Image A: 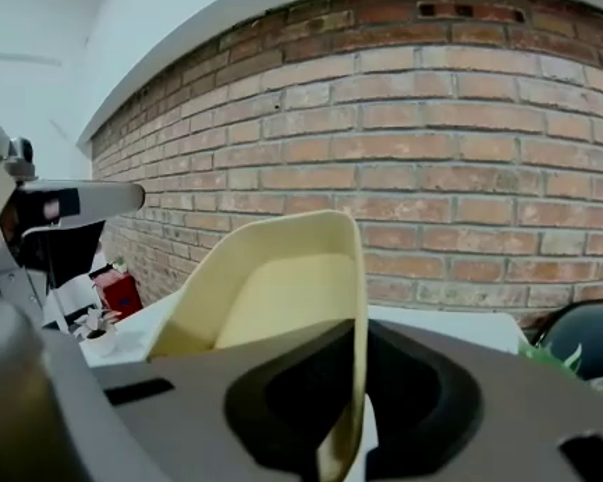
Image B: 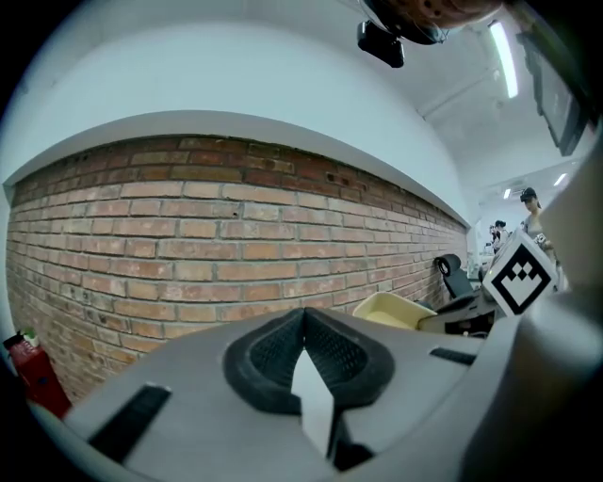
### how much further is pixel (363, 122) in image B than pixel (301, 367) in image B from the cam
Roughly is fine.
146 mm

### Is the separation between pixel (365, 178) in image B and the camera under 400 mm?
No

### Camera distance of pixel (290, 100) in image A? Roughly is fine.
408 mm

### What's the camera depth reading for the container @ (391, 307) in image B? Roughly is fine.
209 mm

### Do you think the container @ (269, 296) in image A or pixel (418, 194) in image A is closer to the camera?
The container @ (269, 296) in image A

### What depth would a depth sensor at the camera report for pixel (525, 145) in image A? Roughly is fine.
205 mm

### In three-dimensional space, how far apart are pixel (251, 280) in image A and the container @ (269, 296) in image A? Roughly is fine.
23 mm

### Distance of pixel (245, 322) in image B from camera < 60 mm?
No

